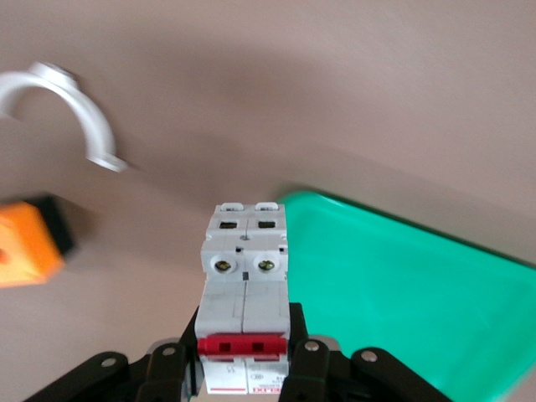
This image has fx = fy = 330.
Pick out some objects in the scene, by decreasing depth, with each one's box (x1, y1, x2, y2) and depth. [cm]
green plastic tray: [282, 193, 536, 402]; 37.8 cm
orange and black block: [0, 195, 75, 287]; 33.5 cm
white plastic clip: [0, 63, 127, 172]; 32.2 cm
white plastic clip: [255, 202, 279, 211]; 16.9 cm
white plastic clip: [220, 203, 245, 212]; 16.7 cm

